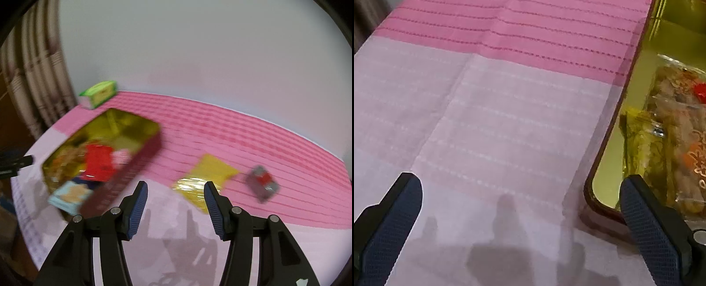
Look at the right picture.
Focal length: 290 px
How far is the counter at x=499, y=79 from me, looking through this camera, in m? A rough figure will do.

Estimated at 0.25 meters.

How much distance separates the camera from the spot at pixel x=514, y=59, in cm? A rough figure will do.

Maybe 27 centimeters.

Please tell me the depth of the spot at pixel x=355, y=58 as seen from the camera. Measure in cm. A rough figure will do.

Close to 28 centimeters.

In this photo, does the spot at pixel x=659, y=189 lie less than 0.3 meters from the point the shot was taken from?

yep

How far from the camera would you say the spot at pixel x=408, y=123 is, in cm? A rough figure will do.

The spot at pixel x=408, y=123 sits about 24 centimeters away.

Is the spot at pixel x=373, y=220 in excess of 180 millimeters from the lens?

nope

